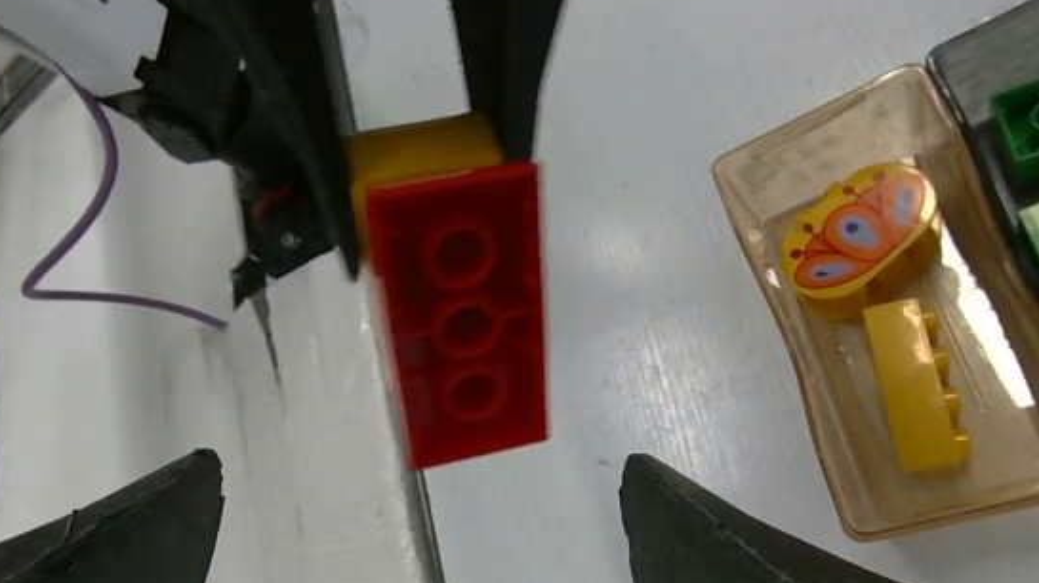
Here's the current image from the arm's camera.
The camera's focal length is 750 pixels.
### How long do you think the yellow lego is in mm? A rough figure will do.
Approximately 65 millimetres.

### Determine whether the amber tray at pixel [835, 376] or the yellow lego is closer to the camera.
The yellow lego.

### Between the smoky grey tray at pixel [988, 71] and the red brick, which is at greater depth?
The smoky grey tray.

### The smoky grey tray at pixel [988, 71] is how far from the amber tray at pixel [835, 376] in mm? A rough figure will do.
Approximately 129 millimetres.

